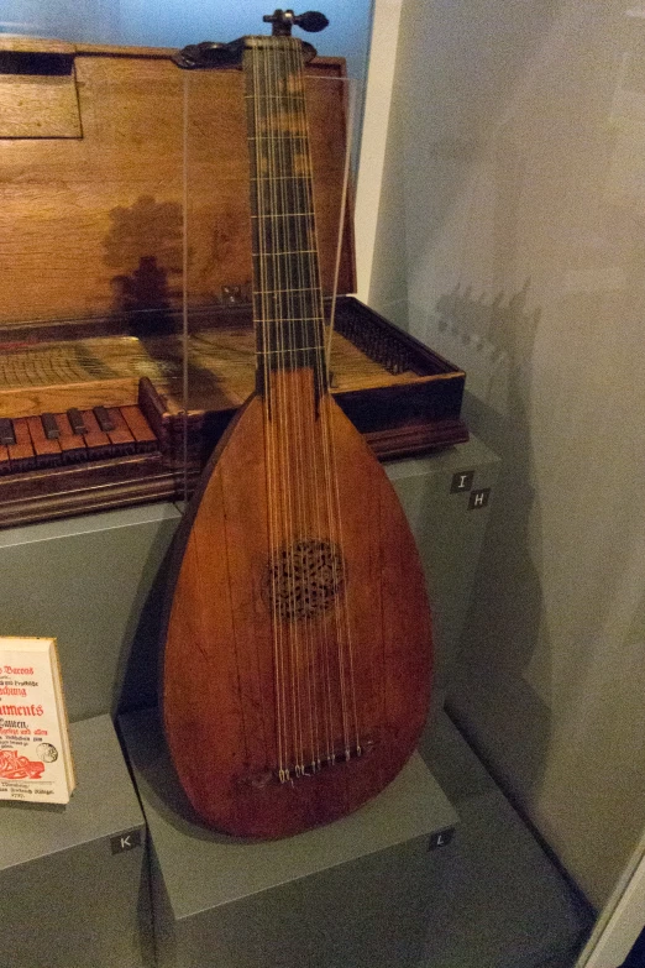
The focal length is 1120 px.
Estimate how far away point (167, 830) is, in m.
1.16
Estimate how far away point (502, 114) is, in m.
1.30
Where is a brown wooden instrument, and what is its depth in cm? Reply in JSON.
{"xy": [292, 543], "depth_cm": 110.8}
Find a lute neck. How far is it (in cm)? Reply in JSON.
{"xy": [283, 213], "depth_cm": 105.4}
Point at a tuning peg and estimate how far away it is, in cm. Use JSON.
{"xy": [295, 20], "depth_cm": 105.6}
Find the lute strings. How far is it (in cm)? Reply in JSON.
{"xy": [290, 416], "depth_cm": 108.8}
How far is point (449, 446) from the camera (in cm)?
130.4
